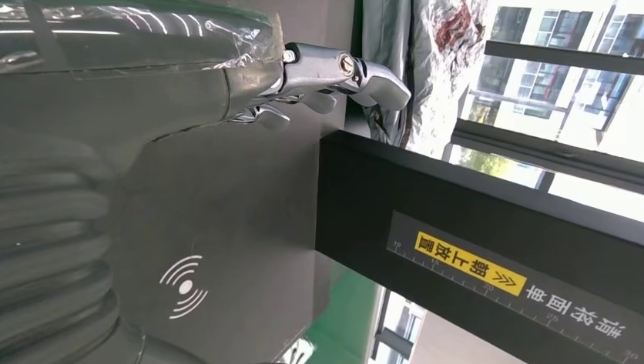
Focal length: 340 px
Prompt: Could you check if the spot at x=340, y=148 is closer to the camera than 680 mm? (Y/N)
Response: Y

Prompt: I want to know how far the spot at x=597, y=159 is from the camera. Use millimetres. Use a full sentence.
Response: The depth of the spot at x=597, y=159 is 2451 mm.

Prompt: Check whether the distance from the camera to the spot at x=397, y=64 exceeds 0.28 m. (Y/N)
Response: Y

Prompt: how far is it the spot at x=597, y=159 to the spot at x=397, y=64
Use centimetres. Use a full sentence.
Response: A string stretched from the spot at x=597, y=159 to the spot at x=397, y=64 would measure 286.0 cm.

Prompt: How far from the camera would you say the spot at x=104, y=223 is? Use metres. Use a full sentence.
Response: From where the picture was taken, the spot at x=104, y=223 is about 0.194 m away.

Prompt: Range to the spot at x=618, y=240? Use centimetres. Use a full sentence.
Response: The spot at x=618, y=240 sits 22.3 cm from the camera.

